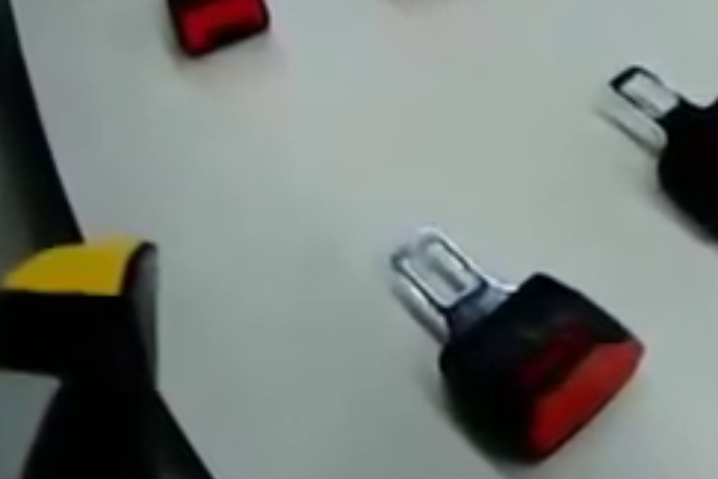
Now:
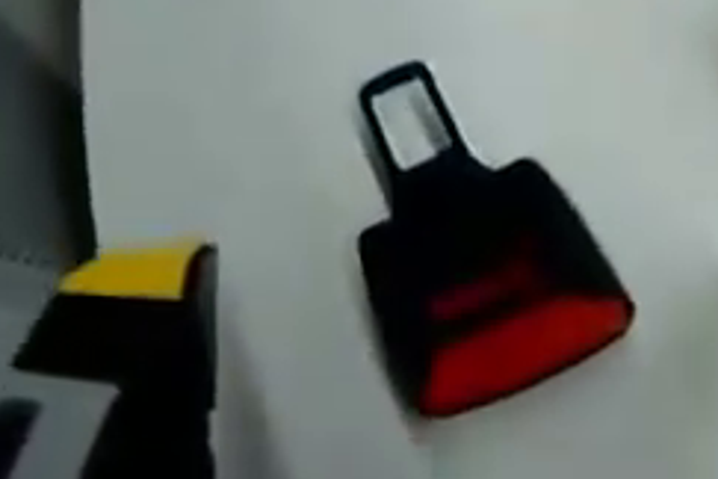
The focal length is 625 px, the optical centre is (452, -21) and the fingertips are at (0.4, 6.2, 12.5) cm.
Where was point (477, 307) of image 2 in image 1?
[552, 366]
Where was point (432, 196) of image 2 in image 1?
[477, 317]
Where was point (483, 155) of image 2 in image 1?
[501, 282]
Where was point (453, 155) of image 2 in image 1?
[480, 288]
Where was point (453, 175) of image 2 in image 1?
[486, 300]
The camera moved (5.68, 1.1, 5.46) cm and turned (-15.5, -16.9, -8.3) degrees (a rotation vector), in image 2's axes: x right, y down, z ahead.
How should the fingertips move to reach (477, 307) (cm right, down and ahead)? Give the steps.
In image 1: (552, 366)
Lens distortion: large, but it has little effect on this depth
With the camera's turn undone = (552, 366) rotated by (15.5, 16.9, 8.3) degrees = (686, 203)
Parallax in x = 686 - 477 = 209 px
Pixels from centre = 686 - 452 = 234 px
Depth = (focal length * move right - pixels from centre * move ahead) / parallax = (625 * 5.68 - 234 * 5.46) / 209 = (3550 - 1277.64) / 209 = 2272.36 / 209 = 10.9 cm
Right of the camera ~ 0.5 cm
Down from the camera ~ 6.3 cm
From the fingertips = (right, down, depth) - fingertips = (0.5, 6.3, 10.9) - (0.4, 6.2, 12.5) = (0.1, 0.1, -1.6) cm
Is that point where the fingertips would close? yes
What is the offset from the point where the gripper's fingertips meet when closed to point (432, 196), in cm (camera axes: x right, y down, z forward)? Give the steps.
In image 1: (477, 317)
Lens distortion: large, but it has little effect on this depth
With the camera's turn undone = (477, 317) rotated by (15.5, 16.9, 8.3) degrees = (622, 144)
Parallax in x = 622 - 432 = 190 px
Pixels from centre = 622 - 452 = 170 px
Depth = (focal length * move right - pixels from centre * move ahead) / parallax = (625 * 5.68 - 170 * 5.46) / 190 = (3550 - 928.2) / 190 = 2621.8 / 190 = 13.8 cm
Right of the camera ~ -0.5 cm
Down from the camera ~ 5.0 cm
From the fingertips = (right, down, depth) - fingertips = (-0.5, 5.0, 13.8) - (0.4, 6.2, 12.5) = (-0.9, -1.2, 1.3) cm
Is that point where the fingertips would close? maybe
